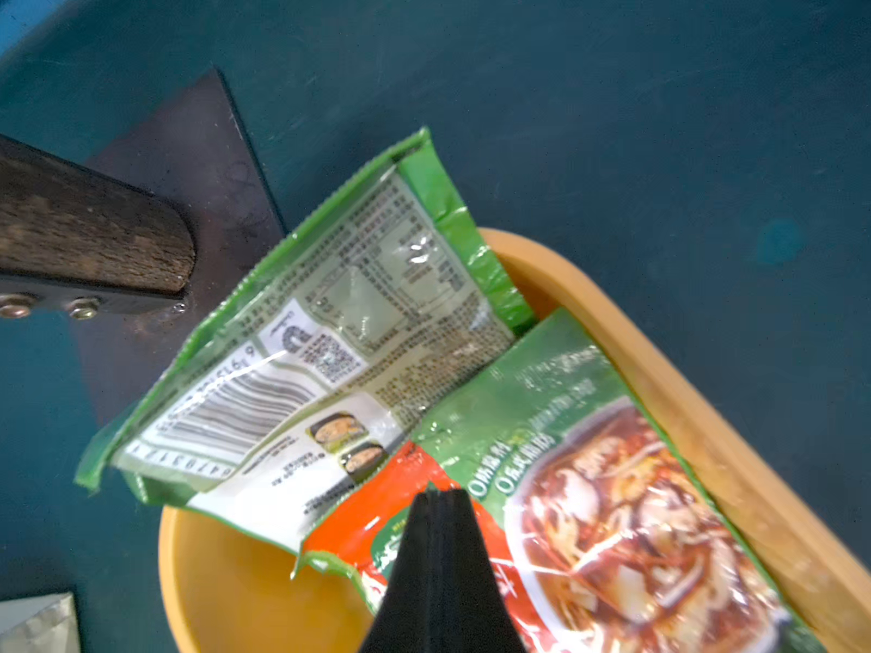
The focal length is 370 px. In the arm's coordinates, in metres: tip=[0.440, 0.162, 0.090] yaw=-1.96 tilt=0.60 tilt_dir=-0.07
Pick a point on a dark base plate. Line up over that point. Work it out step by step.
Dark base plate: at (176, 187)
Spot straight below the gripper: (447, 476)
Error right in the image: about -0.158 m
Error up in the image: about 0.122 m
Image right, in the arm's axes = (cos(yaw), sin(yaw)) = (cos(-1.96), sin(-1.96)) = (-0.379, -0.925)
Image up, in the arm's axes = (-sin(yaw), cos(yaw)) = (0.925, -0.379)
Move = error right * image right + error up * image up = -0.158 * (-0.379, -0.925) + 0.122 * (0.925, -0.379) = (0.173, 0.100) m
Target = tip + move = (0.440, 0.162) + (0.173, 0.100) = (0.613, 0.262) m
Distance to move = sqrt(0.173^2 + 0.100^2) = 0.200 m
Lined up before the move (within 0.02 m)? 0.200 >= 0.02, so no
